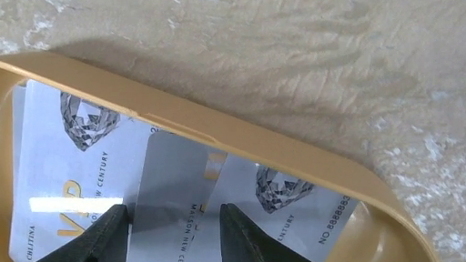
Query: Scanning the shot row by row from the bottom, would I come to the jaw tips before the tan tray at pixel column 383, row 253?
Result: no
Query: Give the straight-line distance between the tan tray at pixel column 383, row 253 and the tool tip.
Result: 82 mm
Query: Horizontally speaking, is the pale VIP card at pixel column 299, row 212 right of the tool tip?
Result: yes
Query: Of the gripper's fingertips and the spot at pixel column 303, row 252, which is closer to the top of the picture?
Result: the gripper's fingertips
